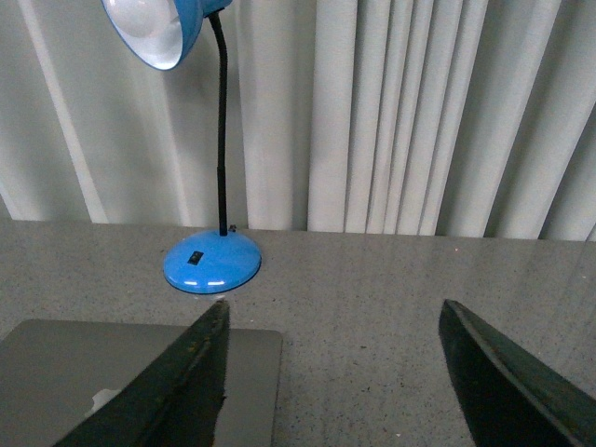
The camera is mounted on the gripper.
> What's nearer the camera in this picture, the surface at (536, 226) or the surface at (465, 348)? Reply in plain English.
Measured from the camera, the closer of the surface at (536, 226) and the surface at (465, 348) is the surface at (465, 348).
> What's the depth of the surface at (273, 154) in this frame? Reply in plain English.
The surface at (273, 154) lies at roughly 55.9 cm from the camera.
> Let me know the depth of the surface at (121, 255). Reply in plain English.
By my estimate, the surface at (121, 255) is 56.7 cm from the camera.
